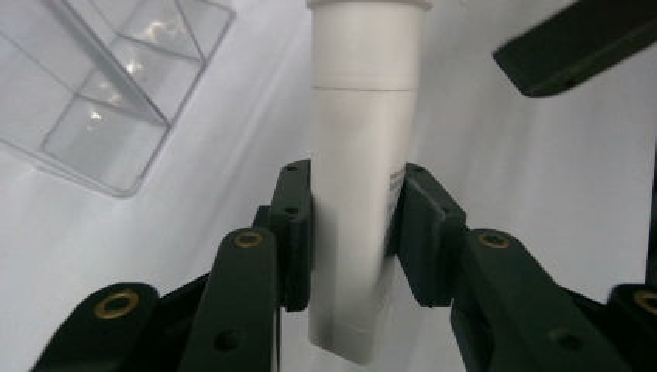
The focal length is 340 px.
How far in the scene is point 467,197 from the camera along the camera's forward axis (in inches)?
6.74

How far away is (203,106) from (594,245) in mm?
213

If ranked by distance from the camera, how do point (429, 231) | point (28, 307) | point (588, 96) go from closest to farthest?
point (429, 231), point (28, 307), point (588, 96)

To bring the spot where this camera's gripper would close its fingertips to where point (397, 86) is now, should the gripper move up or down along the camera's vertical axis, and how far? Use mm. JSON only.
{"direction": "up", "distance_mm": 31}

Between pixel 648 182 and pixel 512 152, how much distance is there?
7.2 cm

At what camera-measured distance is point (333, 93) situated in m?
0.08

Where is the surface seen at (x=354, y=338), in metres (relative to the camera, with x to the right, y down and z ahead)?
(0.007, 0.044, 0.096)

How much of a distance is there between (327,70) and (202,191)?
112 millimetres

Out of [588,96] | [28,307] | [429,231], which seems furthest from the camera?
[588,96]

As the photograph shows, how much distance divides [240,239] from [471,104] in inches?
6.41

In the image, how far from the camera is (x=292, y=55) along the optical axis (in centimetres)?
19.4

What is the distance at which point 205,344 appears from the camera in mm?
48

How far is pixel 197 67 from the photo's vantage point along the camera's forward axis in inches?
7.43

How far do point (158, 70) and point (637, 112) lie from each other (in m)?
0.27

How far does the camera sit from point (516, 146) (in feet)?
0.59

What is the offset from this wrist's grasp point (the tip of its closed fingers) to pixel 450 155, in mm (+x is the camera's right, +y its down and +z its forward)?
(55, -24, 65)

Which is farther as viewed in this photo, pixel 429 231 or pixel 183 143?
pixel 183 143

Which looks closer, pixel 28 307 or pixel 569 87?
pixel 569 87

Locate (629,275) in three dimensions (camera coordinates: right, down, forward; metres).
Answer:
(0.145, 0.043, 0.161)

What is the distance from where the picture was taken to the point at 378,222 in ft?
0.29

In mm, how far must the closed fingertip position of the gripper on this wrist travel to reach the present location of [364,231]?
26

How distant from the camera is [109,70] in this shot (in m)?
0.19

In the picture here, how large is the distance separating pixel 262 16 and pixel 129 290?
186 millimetres

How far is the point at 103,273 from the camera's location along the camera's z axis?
6.07 inches

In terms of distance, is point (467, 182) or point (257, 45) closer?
point (467, 182)

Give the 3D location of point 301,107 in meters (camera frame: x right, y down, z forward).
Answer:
(-0.015, -0.043, 0.184)

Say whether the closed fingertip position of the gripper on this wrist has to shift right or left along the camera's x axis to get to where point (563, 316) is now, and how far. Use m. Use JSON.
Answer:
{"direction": "right", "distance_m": 0.028}
